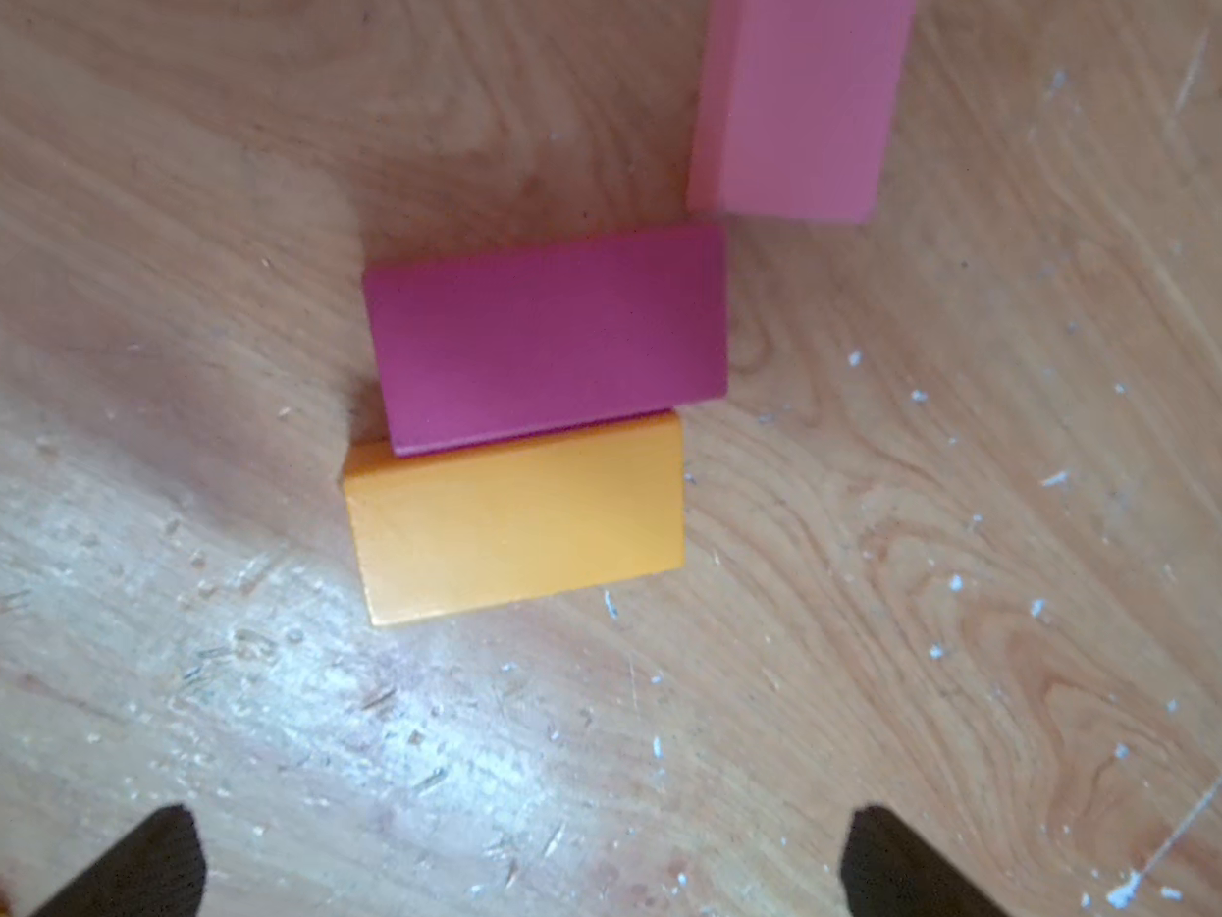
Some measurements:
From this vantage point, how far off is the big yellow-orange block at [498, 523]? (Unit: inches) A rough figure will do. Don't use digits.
Five inches
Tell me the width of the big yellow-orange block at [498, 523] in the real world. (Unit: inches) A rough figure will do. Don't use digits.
One inch
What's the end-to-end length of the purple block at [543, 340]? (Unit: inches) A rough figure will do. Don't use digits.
Two inches
